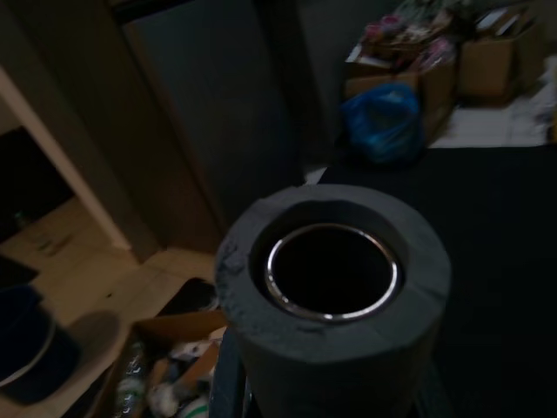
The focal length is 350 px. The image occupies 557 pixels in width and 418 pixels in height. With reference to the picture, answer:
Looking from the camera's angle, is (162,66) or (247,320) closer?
(247,320)

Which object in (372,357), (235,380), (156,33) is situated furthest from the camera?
(156,33)

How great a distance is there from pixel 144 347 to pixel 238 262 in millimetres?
995

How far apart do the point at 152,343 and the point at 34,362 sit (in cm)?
35.4

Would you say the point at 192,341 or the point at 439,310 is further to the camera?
the point at 192,341

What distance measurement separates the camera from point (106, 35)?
3.059ft

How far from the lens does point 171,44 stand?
96.9 cm

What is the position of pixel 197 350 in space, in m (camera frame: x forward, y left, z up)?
(0.911, 0.209, -0.374)

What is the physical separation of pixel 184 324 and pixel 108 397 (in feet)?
0.75

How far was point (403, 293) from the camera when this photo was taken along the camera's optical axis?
2.67 inches

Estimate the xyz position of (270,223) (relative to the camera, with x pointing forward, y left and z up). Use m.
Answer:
(0.067, 0.002, -0.003)

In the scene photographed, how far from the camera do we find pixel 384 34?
152.6cm

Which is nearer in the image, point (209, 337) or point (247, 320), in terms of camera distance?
point (247, 320)

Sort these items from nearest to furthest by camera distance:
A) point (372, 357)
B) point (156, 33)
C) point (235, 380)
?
point (372, 357) < point (235, 380) < point (156, 33)

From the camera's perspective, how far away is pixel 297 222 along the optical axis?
0.07m

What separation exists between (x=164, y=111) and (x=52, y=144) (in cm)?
53.0

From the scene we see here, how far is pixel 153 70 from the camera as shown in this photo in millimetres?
935

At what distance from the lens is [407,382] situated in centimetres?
6.9

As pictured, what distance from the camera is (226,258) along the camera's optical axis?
7.0cm

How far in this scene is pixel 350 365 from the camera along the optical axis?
0.201 ft

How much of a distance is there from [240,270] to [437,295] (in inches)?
1.50

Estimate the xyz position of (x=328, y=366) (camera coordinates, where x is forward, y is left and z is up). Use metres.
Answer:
(0.061, -0.009, -0.028)
